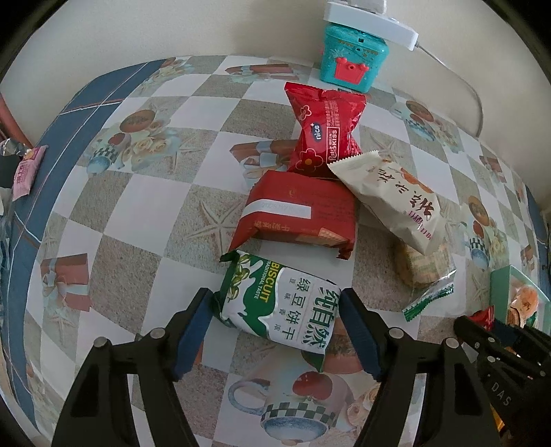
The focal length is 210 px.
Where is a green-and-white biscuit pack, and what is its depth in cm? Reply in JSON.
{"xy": [279, 306], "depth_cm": 10.5}
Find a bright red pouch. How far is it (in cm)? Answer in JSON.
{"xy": [324, 131], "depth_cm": 12.9}
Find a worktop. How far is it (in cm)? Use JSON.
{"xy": [145, 220], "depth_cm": 14.3}
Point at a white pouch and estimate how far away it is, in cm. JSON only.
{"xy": [393, 196], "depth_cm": 11.5}
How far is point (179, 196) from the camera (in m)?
0.151
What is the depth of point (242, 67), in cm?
22.9
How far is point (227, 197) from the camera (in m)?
0.153
